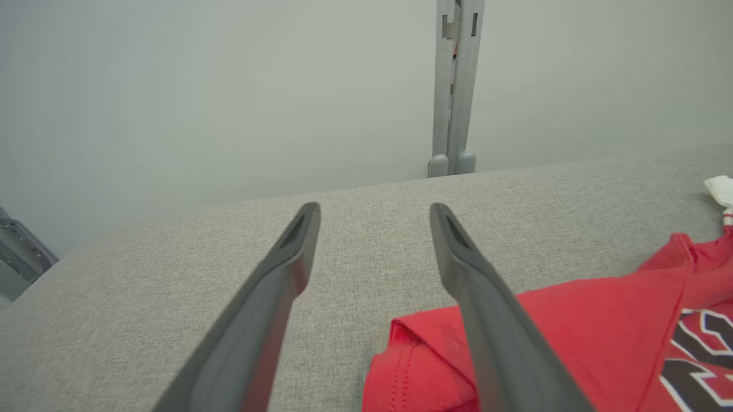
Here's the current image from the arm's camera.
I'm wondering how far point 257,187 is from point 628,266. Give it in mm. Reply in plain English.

The Euclidean distance from point 628,266 to point 257,187 measures 580 millimetres.

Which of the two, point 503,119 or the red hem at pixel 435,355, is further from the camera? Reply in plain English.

Between point 503,119 and the red hem at pixel 435,355, the object deeper in the scene is point 503,119.

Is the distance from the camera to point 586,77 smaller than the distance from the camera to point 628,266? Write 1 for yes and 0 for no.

0

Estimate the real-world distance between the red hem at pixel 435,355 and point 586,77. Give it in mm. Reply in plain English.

The distance separating the red hem at pixel 435,355 and point 586,77 is roughly 631 millimetres.

